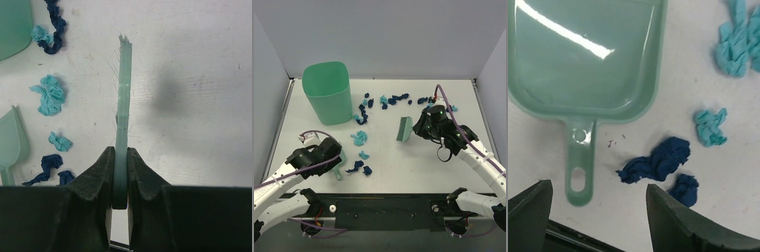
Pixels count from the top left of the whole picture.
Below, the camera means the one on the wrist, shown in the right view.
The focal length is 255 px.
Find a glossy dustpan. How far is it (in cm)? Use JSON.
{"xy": [581, 58], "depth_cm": 23.8}
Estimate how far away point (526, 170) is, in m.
0.260
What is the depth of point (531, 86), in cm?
23.5
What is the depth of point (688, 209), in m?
0.099
